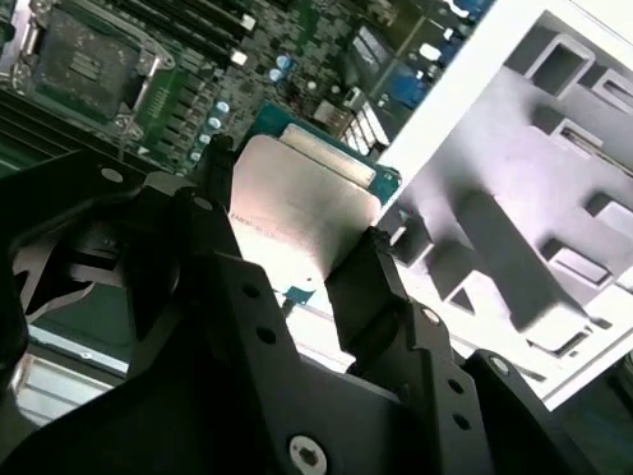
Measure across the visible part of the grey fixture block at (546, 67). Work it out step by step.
Physical size ≈ 3.8 cm
Opposite edges: (534, 85), (569, 36)
Size in the image = √((569 - 534)² + (85 - 36)²) = 60 px
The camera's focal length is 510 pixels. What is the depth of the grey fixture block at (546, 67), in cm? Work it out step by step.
Depth = focal length · physical size / size in the image = 510 · 3.8 / 60 = 32.3 cm
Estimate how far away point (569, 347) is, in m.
0.41
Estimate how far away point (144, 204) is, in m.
0.11
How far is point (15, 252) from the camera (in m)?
0.08
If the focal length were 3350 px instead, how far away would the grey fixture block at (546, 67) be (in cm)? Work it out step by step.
Depth = focal length · physical size / size in the image = 3350 · 3.8 / 60 = 212.2 cm
